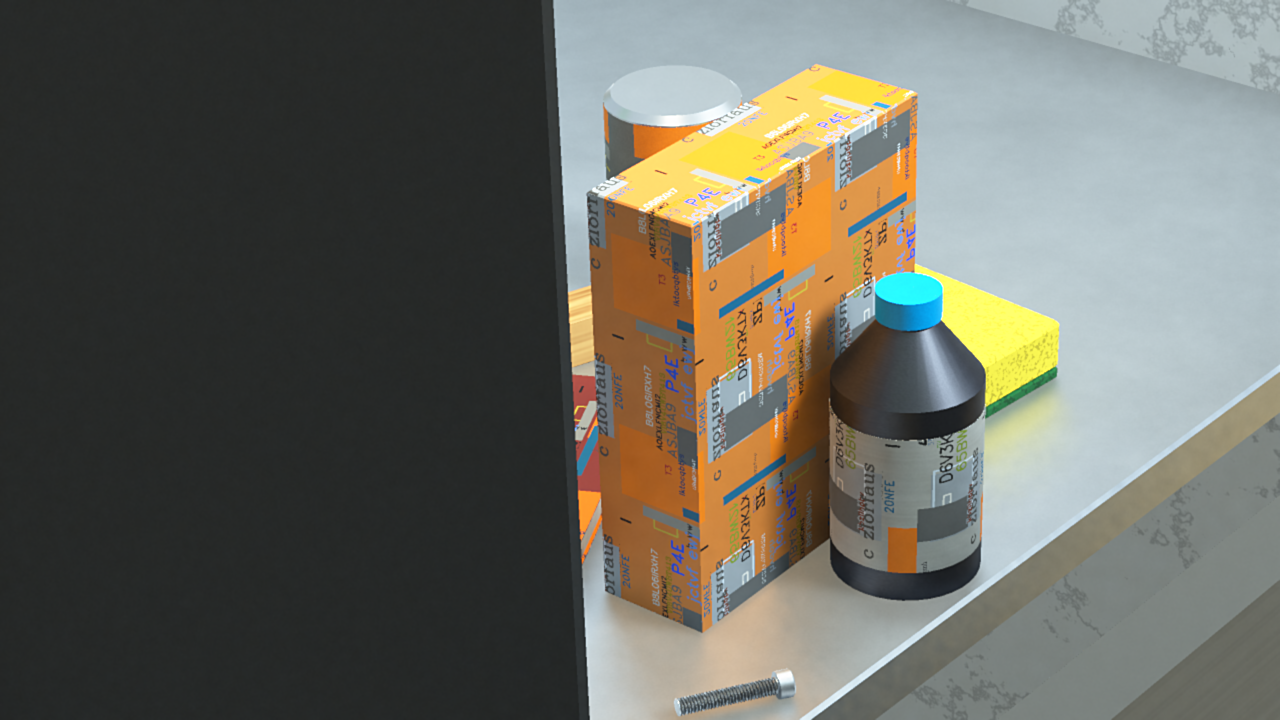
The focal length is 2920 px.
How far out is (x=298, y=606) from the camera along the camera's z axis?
0.97m

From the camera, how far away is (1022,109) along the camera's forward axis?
5.844ft

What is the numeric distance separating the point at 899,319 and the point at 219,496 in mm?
407

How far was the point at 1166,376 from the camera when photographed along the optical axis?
1.49 m

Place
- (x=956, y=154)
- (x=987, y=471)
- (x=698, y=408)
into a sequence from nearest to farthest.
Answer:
(x=698, y=408)
(x=987, y=471)
(x=956, y=154)

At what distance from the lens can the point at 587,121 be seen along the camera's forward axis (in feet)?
5.86

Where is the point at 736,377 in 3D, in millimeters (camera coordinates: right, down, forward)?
(42, 8, 1263)

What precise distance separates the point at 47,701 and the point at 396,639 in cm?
15.5

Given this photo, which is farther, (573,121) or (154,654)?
(573,121)

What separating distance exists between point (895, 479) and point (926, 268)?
1.090 ft

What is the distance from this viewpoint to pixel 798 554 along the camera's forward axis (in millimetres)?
1348

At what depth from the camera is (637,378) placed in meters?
1.26

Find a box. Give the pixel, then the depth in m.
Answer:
[738,332], 1.254 m

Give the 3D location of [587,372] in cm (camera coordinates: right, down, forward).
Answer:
(-2.7, 0.6, 151.4)

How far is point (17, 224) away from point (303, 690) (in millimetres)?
184

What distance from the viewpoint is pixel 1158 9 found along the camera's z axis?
71.80 inches

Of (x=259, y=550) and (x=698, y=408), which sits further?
(x=698, y=408)

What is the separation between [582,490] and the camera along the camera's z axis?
138.6cm
